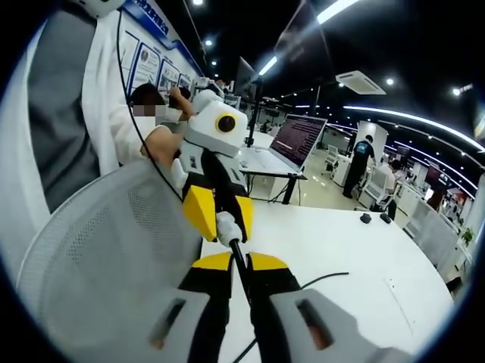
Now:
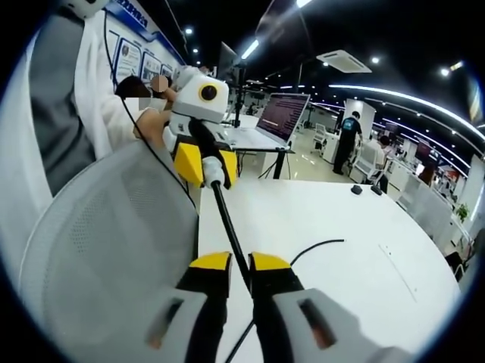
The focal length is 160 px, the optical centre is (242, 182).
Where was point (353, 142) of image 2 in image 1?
[365, 166]
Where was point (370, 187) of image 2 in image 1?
[379, 214]
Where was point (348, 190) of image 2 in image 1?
[357, 219]
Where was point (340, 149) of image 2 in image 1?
[351, 172]
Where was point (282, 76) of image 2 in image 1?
[298, 95]
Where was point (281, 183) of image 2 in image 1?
[291, 209]
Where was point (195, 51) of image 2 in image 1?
[213, 63]
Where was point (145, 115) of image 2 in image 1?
[155, 134]
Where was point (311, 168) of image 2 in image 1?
[320, 190]
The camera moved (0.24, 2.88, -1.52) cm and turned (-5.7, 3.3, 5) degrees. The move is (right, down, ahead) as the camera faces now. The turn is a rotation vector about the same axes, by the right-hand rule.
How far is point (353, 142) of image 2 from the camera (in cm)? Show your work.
Match in image 1: (365, 166)
Lens distortion: too large to triangulate
Depth by eye ~ 284.8 cm
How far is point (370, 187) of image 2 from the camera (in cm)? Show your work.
Match in image 1: (379, 214)
Lens distortion: too large to triangulate
Depth by eye ~ 85.2 cm
